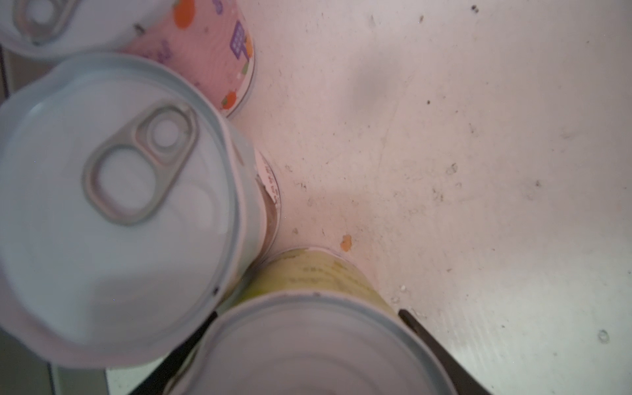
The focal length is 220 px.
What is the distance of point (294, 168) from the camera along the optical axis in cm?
11.7

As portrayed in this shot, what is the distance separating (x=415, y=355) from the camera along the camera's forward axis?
6.5 cm

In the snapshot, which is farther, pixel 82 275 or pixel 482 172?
pixel 482 172

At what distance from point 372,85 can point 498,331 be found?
13.1 cm

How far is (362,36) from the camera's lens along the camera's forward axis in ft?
0.386

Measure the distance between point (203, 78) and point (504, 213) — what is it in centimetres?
15.0

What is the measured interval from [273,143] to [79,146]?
2.95 inches

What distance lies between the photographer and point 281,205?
0.116 metres

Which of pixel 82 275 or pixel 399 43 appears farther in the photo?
pixel 399 43

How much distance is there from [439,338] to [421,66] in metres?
0.129

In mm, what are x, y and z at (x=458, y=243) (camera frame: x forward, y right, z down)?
(110, 77, 22)

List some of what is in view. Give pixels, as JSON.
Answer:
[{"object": "green can", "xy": [318, 274]}]

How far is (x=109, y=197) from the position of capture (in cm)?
5.7

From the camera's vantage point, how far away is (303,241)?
11.5 centimetres

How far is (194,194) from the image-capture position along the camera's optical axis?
5.7 centimetres

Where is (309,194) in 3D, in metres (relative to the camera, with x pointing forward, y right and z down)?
(0.116, 0.003, -0.001)

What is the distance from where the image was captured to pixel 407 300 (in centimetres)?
11.0
